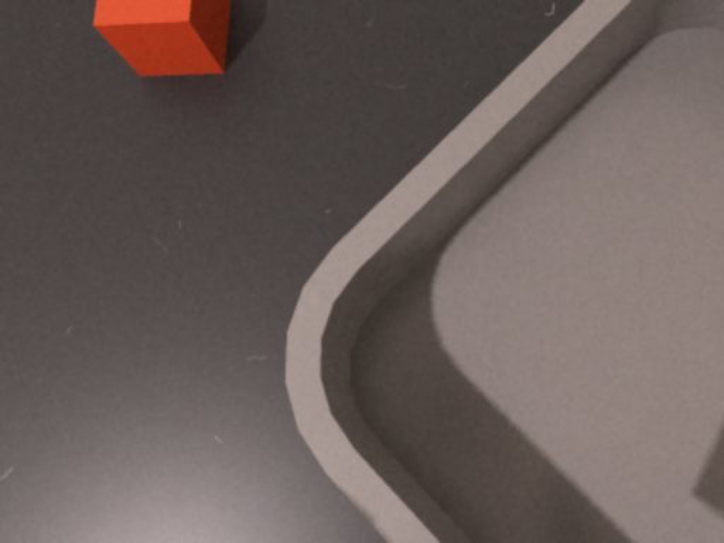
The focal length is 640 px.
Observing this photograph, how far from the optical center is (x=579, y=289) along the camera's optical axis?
165 mm

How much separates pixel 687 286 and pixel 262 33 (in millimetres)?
141

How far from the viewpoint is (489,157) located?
14.7cm

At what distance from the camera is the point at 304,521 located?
0.543 ft

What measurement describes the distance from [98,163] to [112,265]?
3.3 cm

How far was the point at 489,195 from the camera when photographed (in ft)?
0.569

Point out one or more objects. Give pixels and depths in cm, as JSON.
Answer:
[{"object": "cube", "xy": [167, 34], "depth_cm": 17.6}]

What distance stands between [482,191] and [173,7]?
9.6cm

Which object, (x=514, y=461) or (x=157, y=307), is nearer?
(x=514, y=461)

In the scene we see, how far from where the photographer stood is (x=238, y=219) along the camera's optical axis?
185 mm

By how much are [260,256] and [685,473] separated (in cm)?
12.2

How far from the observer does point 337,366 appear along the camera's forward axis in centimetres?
14.9

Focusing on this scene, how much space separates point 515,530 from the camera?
155 mm

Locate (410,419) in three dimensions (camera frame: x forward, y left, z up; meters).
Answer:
(0.164, -0.012, -0.038)

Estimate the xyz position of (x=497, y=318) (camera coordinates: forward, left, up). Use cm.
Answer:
(16.6, -3.5, -1.2)

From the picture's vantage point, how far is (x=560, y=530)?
154 mm

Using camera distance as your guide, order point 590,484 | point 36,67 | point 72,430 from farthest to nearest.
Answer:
point 36,67 → point 72,430 → point 590,484

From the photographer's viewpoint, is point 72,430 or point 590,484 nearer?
point 590,484
